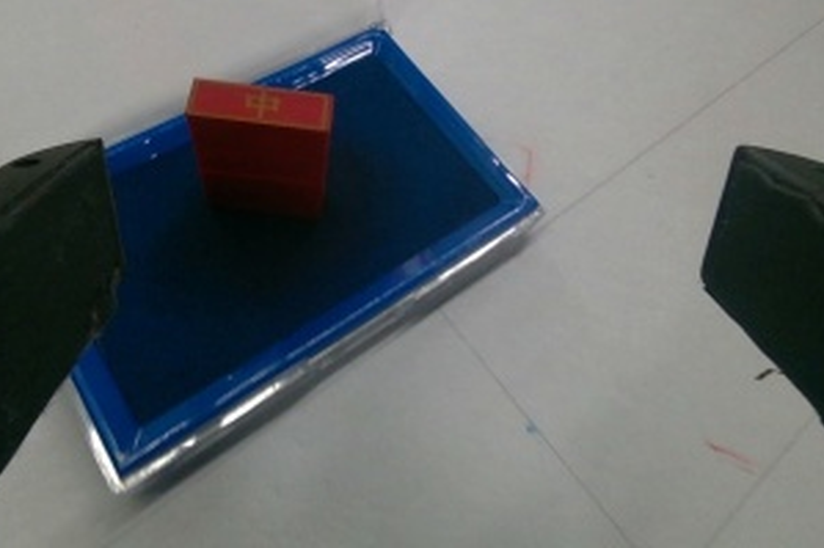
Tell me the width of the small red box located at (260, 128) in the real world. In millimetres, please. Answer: about 31mm
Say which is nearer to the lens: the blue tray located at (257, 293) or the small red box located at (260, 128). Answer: the small red box
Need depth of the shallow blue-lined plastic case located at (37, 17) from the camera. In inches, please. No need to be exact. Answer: about 8in
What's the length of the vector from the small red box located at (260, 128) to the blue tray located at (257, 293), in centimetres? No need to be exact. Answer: about 5cm
